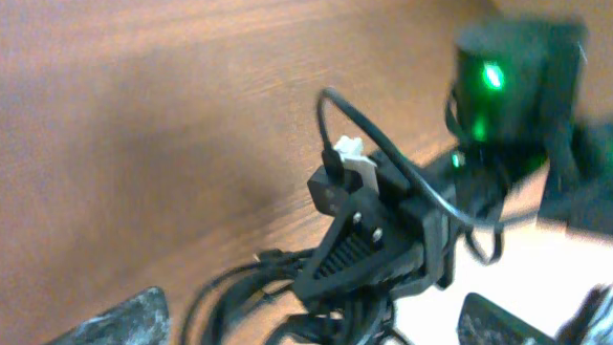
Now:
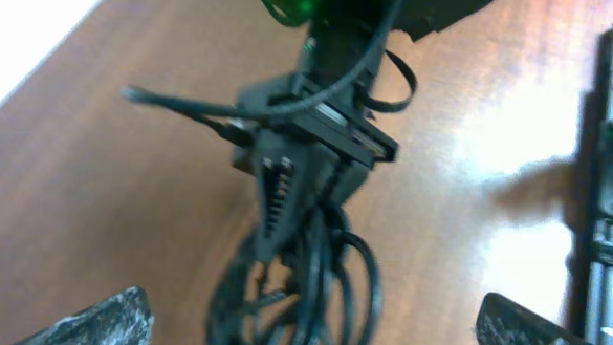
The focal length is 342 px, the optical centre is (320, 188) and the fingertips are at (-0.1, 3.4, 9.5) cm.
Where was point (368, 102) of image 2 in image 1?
[470, 241]
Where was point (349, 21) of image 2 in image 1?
[495, 163]
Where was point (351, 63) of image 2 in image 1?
[478, 195]
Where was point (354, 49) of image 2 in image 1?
[489, 190]
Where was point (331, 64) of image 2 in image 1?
[466, 189]
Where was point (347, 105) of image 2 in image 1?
[455, 229]
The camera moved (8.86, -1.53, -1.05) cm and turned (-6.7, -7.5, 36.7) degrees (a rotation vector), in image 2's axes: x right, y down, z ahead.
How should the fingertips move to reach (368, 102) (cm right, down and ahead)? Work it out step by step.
In image 1: (470, 241)
Lens distortion: small
Corrected for the turn = (470, 241) rotated by (6.7, 7.5, -36.7) degrees = (514, 84)
Parallax in x = 514 - 368 = 146 px
Pixels from centre = 514 - 320 = 194 px
Depth = (focal length · move right - pixels from centre · move ahead) / parallax = (342 · 8.86 - 194 · (-1.05)) / 146 = (3030.12 - (-203.7)) / 146 = 3233.82 / 146 = 22.1 cm
Right of the camera = (x - centre x) · depth / focal length = (368 - 320) · 22.1 / 342 = 3.1 cm
Down from the camera = (y - centre y) · depth / focal length = (102 - 188) · 22.1 / 342 = -5.6 cm
Offset = (right, down, depth) - fingertips = (3.1, -5.6, 22.1) - (-0.1, 3.4, 9.5) = (3.2, -9.0, 12.6) cm
If I closed now, would that point be between the fingertips? no
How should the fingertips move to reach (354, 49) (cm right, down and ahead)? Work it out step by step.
In image 1: (489, 190)
Lens distortion: small
Corrected for the turn = (489, 190) rotated by (6.7, 7.5, -36.7) degrees = (501, 24)
Parallax in x = 501 - 354 = 147 px
Pixels from centre = 501 - 320 = 181 px
Depth = (focal length · move right - pixels from centre · move ahead) / parallax = (342 · 8.86 - 181 · (-1.05)) / 147 = (3030.12 - (-190.05)) / 147 = 3220.17 / 147 = 21.9 cm
Right of the camera = (x - centre x) · depth / focal length = (354 - 320) · 21.9 / 342 = 2.2 cm
Down from the camera = (y - centre y) · depth / focal length = (49 - 188) · 21.9 / 342 = -8.9 cm
Offset = (right, down, depth) - fingertips = (2.2, -8.9, 21.9) - (-0.1, 3.4, 9.5) = (2.3, -12.3, 12.4) cm
If I closed now, would that point be between the fingertips? no
